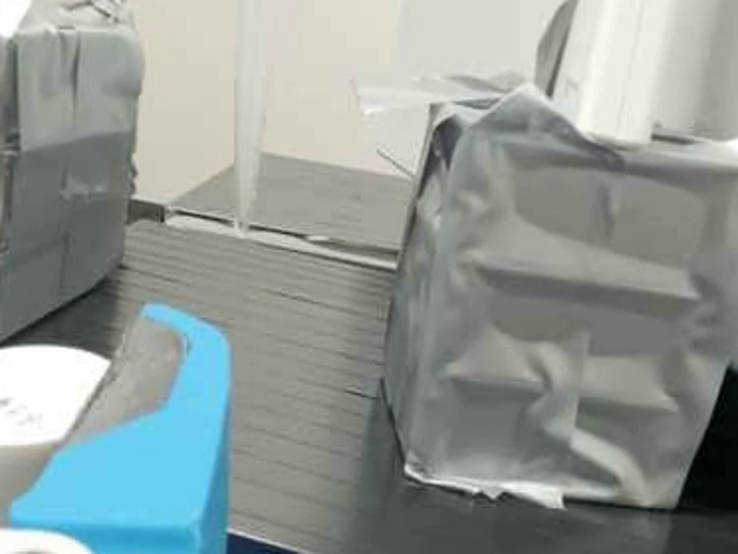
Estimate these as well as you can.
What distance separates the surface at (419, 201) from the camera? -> 299 millimetres
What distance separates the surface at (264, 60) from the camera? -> 262 millimetres
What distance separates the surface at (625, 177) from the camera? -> 248 millimetres
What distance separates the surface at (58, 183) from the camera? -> 318 millimetres
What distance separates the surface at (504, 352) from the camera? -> 263 millimetres
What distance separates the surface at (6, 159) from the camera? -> 283 millimetres
